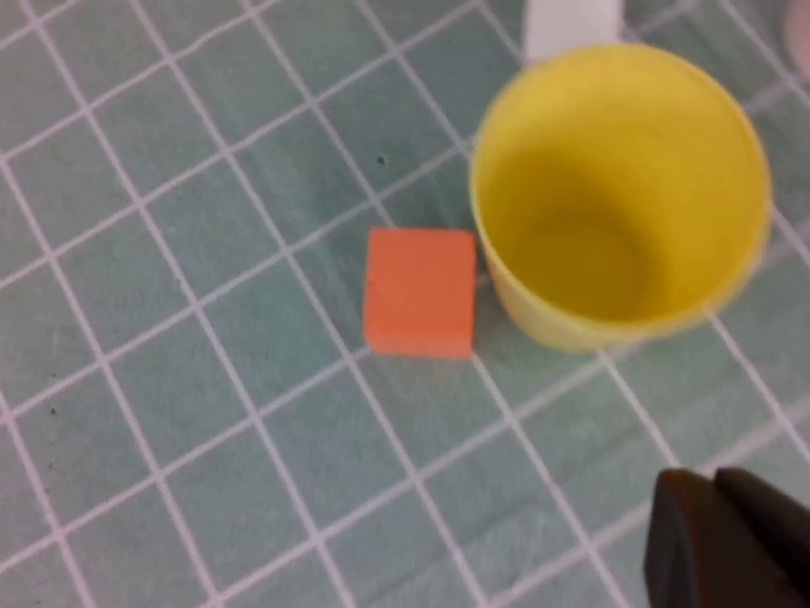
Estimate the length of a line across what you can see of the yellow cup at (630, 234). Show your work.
Actual size ≈ 8.8 cm
Endpoints: (584, 47), (656, 336)
Apparent size = √((656 - 584)² + (336 - 47)²) = 298 px
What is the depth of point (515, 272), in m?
0.296
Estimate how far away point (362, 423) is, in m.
0.284
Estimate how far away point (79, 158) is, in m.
0.318
